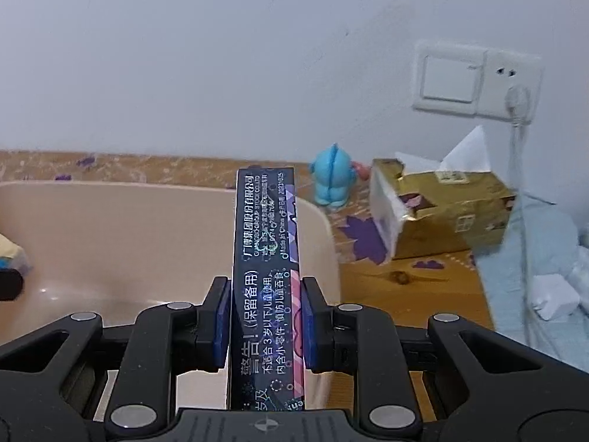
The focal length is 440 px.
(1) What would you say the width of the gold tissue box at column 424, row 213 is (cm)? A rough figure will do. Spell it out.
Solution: eight centimetres
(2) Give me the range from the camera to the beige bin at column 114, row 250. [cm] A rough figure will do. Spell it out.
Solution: thirty-six centimetres
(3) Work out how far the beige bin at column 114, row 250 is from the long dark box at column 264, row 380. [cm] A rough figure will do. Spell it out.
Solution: twenty-eight centimetres
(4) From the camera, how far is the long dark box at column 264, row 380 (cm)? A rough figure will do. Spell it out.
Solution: eleven centimetres
